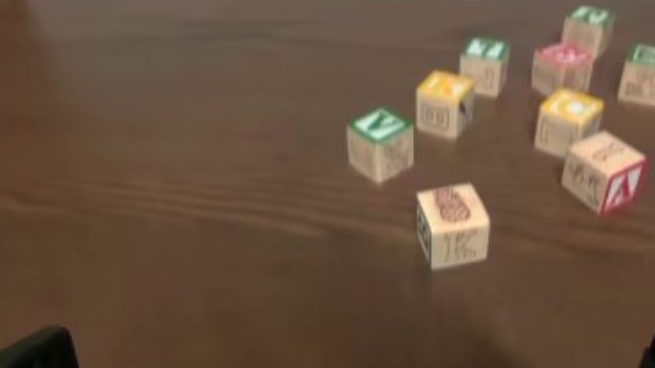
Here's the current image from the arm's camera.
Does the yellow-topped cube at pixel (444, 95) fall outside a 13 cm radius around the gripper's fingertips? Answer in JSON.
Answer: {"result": true}
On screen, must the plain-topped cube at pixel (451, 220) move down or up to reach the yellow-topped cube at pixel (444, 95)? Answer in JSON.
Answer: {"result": "up"}
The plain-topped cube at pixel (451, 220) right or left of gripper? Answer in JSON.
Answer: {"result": "right"}
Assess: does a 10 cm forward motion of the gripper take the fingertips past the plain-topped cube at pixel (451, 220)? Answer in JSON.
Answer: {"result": false}
